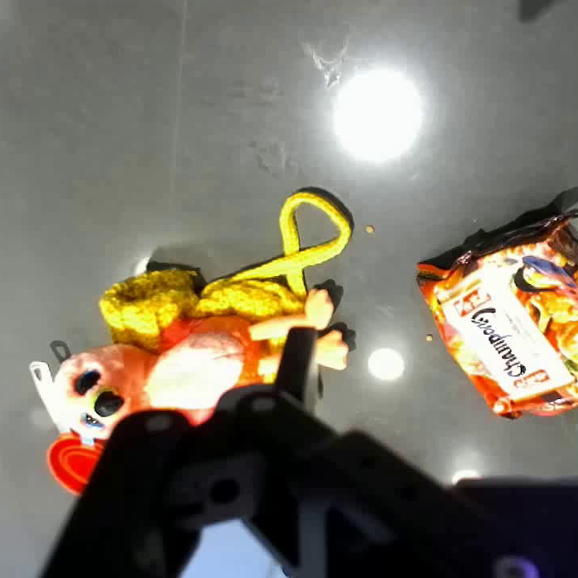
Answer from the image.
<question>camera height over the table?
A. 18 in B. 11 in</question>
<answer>A. 18 in</answer>
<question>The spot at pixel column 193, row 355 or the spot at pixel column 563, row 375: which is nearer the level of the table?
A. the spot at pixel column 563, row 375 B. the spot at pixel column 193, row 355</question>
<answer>A. the spot at pixel column 563, row 375</answer>
